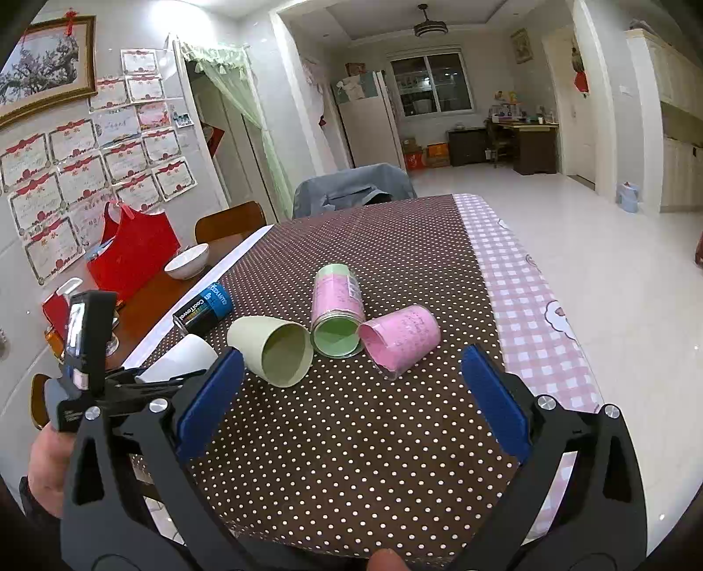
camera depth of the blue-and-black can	42.8cm
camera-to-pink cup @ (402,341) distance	25.7cm
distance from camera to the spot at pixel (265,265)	63.2cm
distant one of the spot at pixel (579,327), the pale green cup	the spot at pixel (579,327)
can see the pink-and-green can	yes
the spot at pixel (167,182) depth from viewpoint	114.7cm
